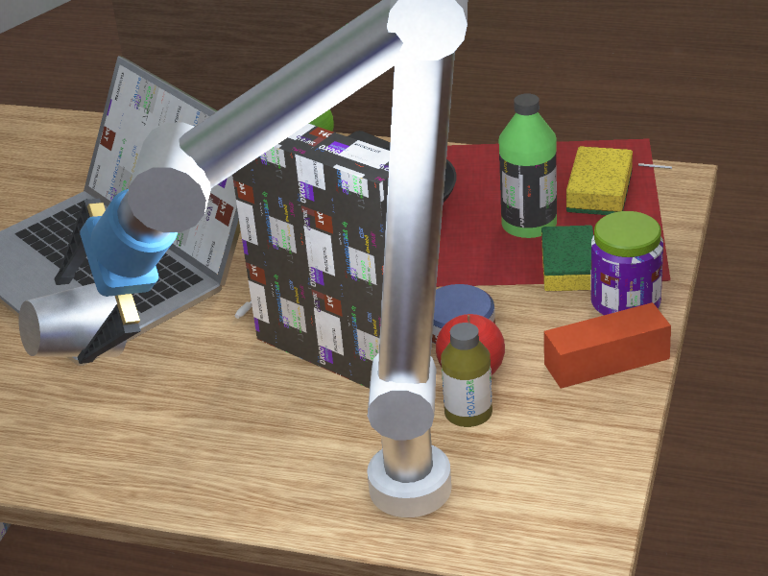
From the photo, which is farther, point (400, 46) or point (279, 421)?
point (279, 421)

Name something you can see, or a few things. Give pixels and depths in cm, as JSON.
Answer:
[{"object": "cup", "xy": [65, 322], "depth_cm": 150.5}, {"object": "bottle", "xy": [527, 171], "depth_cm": 193.7}]

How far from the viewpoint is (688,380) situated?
298.3cm

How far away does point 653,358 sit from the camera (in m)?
1.777

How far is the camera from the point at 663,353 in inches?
70.01

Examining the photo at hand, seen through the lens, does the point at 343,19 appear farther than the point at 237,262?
Yes

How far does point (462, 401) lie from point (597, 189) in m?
0.439

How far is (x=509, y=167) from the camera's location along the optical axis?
1.945 m

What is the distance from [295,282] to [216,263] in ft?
0.696

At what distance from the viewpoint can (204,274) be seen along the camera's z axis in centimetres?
196.2

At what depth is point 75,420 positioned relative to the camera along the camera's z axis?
5.823ft

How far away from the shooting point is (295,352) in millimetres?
1834

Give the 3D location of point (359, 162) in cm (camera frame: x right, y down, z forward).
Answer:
(-2.5, -12.7, 162.5)

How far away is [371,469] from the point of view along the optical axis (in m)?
1.624

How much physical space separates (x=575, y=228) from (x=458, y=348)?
350mm

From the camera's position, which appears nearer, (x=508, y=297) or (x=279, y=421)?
(x=279, y=421)

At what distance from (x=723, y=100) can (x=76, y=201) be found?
2.095m

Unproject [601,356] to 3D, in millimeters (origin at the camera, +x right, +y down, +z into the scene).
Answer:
(238, 75, 1751)
